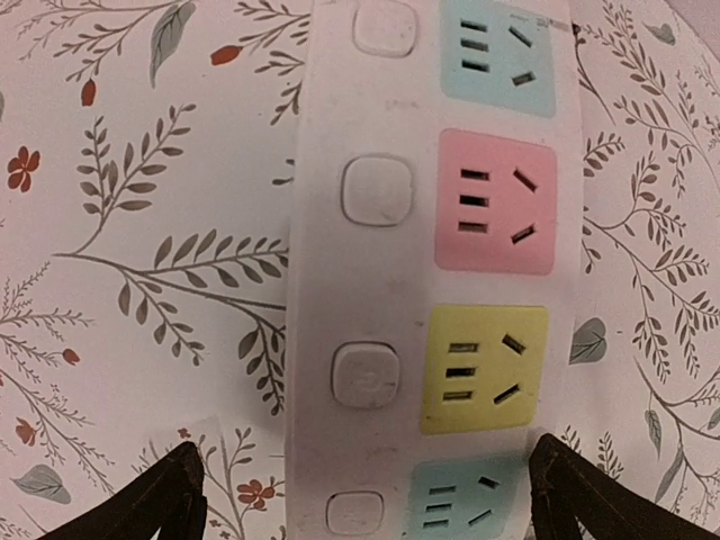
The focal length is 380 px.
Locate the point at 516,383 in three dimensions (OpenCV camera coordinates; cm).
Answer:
(4.1, 3.0, 9.2)

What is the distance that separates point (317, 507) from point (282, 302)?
0.06 metres

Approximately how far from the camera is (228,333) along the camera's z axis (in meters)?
0.11

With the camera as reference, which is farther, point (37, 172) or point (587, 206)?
point (587, 206)

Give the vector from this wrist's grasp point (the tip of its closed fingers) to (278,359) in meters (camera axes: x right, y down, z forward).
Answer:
(-0.027, -0.025, 0.020)

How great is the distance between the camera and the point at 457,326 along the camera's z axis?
88mm

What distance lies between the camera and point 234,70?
0.10m

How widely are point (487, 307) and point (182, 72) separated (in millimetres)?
114

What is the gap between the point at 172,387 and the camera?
0.11m

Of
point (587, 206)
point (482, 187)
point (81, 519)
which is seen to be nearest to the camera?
point (81, 519)

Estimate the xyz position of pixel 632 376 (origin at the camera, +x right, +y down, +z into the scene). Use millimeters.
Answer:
(119, 47, 135)

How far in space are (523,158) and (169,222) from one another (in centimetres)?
10.1

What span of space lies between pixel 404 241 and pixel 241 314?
0.183 feet

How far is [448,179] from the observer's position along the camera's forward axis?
86 millimetres

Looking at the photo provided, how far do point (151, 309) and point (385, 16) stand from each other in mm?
107

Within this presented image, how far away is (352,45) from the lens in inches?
3.19

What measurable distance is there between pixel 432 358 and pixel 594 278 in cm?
8.4

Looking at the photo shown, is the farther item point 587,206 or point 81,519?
point 587,206

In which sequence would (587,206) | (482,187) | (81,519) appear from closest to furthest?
(81,519) → (482,187) → (587,206)

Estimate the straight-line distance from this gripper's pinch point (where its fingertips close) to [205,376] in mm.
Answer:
56

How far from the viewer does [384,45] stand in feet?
0.27

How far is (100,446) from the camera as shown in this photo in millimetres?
106

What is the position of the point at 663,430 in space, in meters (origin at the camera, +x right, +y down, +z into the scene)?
(0.154, 0.083, 0.142)

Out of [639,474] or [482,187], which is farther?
[639,474]

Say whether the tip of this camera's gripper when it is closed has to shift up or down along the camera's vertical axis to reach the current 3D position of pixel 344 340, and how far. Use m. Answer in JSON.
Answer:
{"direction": "up", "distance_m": 0.037}

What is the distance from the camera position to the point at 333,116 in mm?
82

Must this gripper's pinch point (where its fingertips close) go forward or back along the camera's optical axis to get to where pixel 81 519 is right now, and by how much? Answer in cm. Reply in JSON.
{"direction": "back", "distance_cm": 4.2}
